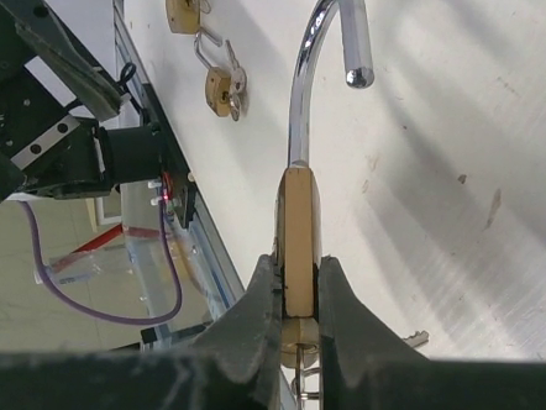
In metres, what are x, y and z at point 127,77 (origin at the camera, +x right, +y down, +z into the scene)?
(-0.181, -0.160, 0.618)

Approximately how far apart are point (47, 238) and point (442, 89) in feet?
10.789

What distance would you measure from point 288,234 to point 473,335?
87 millimetres

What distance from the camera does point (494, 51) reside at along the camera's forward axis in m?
0.148

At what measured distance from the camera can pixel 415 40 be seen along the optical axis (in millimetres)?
179

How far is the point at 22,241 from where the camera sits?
120.83 inches

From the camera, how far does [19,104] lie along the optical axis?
297mm

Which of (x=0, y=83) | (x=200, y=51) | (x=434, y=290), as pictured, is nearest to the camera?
(x=434, y=290)

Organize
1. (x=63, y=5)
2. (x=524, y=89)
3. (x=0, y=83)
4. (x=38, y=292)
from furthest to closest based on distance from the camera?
(x=38, y=292), (x=63, y=5), (x=0, y=83), (x=524, y=89)

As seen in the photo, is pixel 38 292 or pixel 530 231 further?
pixel 38 292

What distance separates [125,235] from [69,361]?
3.474ft

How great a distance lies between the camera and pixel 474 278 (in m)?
0.170

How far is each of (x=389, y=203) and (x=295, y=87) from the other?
67 millimetres

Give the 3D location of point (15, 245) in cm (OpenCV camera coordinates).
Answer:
(-157.1, 24.7, 304.6)

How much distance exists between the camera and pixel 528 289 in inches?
5.90

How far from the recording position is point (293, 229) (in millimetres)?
145

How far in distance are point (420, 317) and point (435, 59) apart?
0.106m

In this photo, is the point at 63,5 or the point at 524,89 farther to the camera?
the point at 63,5

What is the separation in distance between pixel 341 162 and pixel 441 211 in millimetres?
70

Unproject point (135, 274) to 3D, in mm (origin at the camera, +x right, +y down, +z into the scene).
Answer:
(-289, 148, 1037)

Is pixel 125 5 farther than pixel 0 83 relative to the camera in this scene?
Yes

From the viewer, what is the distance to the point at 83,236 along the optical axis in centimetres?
316.3

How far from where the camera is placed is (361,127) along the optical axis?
22.0 centimetres
